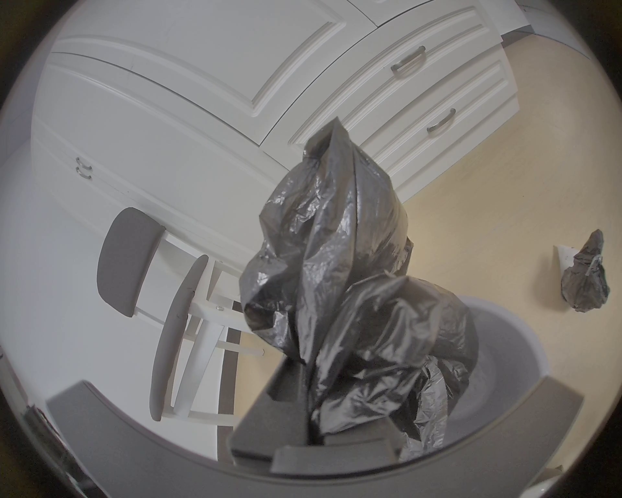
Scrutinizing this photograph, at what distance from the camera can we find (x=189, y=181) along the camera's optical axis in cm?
40.2

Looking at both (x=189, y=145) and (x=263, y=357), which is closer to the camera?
(x=189, y=145)

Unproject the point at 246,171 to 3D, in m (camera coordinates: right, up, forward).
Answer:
(-0.171, 0.208, 0.408)

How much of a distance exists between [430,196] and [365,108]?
0.327 metres

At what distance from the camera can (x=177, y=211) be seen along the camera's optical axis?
0.467 m

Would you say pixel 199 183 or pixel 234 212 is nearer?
pixel 199 183

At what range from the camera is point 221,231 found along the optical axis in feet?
1.806

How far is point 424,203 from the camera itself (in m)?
0.454

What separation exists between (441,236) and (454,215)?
0.073 meters

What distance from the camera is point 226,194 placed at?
0.449m

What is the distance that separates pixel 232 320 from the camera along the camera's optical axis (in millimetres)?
270

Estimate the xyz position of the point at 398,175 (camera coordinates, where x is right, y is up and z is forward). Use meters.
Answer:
(0.259, 0.217, 0.435)

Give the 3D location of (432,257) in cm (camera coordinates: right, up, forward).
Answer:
(31.4, -2.1, 37.2)

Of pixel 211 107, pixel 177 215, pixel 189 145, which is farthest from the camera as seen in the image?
pixel 177 215

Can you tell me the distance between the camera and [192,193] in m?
0.429

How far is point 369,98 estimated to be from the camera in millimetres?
282

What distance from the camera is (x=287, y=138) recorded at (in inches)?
13.79

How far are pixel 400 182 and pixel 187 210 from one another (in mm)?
685

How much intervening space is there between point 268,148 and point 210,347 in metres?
0.447

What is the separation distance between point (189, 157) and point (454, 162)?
2.592 feet

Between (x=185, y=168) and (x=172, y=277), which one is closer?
(x=185, y=168)

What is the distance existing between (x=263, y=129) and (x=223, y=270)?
1.576 ft

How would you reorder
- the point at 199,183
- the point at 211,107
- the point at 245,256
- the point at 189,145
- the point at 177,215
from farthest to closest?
the point at 245,256 → the point at 177,215 → the point at 199,183 → the point at 189,145 → the point at 211,107
